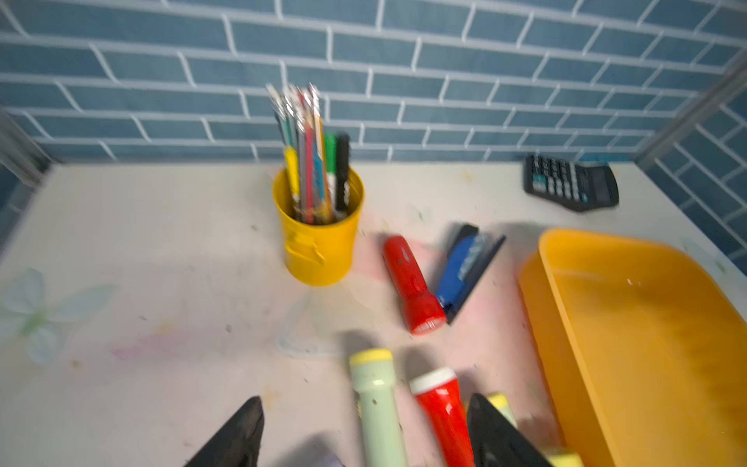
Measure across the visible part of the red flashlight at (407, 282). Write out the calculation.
Real size ≈ 12.0 cm
Opposite edges: (387, 239), (431, 330)
Size in pixels = √((431 − 387)² + (330 − 239)²) = 101 px
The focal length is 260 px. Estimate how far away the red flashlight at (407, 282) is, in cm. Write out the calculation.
Depth = focal length × real size / size in pixels = 260 × 12.0 / 101 = 30.9 cm
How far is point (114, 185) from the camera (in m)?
0.38
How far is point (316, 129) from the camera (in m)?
0.24
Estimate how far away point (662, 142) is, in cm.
58.8
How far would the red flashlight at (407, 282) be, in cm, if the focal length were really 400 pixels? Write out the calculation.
Depth = focal length × real size / size in pixels = 400 × 12.0 / 101 = 47.5 cm
